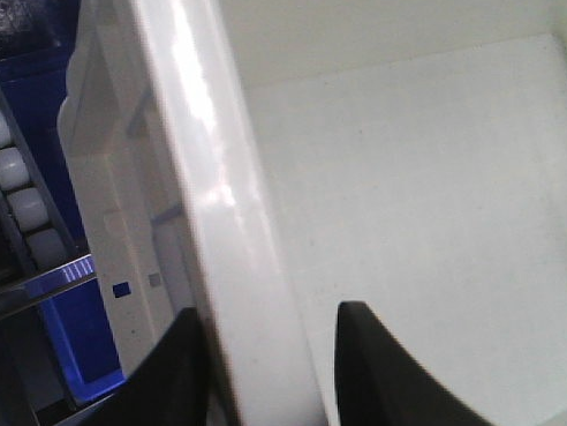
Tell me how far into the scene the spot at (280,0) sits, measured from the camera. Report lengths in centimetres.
21.3 cm
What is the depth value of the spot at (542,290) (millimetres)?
401 mm
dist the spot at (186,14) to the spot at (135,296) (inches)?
6.6 in
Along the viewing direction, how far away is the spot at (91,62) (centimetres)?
17.8 cm
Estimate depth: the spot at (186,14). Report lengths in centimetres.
10.1 cm
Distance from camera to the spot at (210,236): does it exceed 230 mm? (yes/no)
No
